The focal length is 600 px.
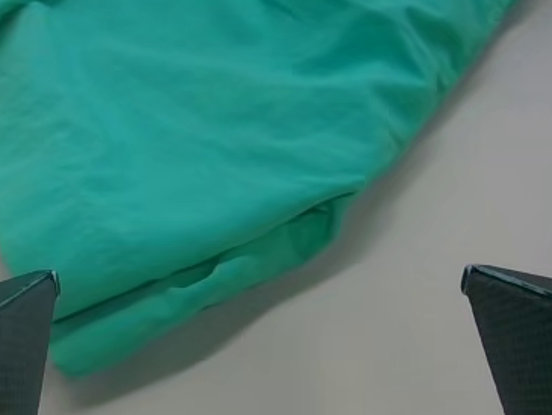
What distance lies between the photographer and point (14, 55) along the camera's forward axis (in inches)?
10.13

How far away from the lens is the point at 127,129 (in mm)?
220

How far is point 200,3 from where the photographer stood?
0.906ft

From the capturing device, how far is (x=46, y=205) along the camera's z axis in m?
0.184

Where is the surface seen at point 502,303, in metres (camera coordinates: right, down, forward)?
(0.034, 0.015, 0.094)

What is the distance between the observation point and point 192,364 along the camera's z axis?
0.180m

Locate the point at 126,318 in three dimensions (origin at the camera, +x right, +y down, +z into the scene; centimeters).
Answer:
(-4.3, 3.2, 16.4)

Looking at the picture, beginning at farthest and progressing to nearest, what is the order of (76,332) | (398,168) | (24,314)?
(398,168) → (76,332) → (24,314)

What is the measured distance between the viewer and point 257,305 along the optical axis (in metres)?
0.191

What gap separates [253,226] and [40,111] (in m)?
0.108

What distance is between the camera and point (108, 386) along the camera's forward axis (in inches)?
6.99

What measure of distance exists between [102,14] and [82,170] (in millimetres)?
125

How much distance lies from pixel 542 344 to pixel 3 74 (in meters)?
0.241

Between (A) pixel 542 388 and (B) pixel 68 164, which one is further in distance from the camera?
(B) pixel 68 164

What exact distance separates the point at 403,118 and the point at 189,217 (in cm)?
8.2

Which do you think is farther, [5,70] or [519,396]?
[5,70]

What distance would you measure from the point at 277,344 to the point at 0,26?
0.207m

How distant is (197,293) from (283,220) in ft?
0.113

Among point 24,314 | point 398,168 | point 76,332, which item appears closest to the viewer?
point 24,314

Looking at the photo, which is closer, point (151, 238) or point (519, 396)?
point (519, 396)

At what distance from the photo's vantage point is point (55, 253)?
0.557 ft

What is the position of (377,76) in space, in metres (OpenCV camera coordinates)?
(0.034, -0.045, 0.214)

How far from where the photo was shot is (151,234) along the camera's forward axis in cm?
17.2
